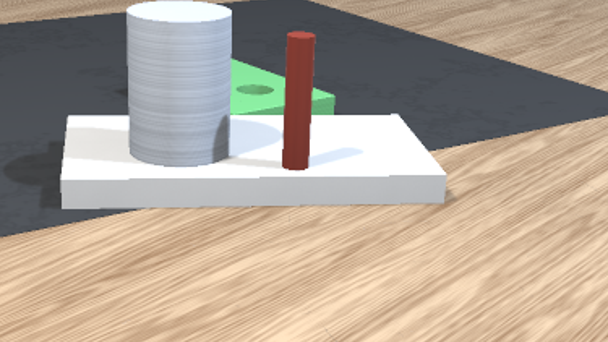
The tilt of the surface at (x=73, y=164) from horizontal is 0 deg.
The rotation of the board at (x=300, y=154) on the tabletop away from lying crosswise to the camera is 9 deg.
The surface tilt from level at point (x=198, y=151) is 90 deg.
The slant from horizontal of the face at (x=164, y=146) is 90 deg.
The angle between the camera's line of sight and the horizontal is 19 deg.
